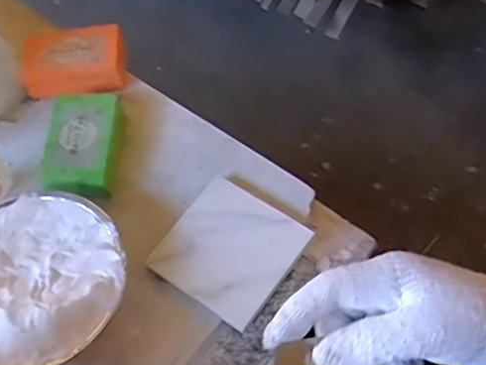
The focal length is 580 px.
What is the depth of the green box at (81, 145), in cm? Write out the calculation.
Edges: (108, 92), (86, 197)
Actual span ≈ 9.6 cm
Apparent span = √((108 − 86)² + (197 − 92)²) = 107 px
Depth = focal length × actual span / apparent span = 580 × 9.6 / 107 = 52.0 cm
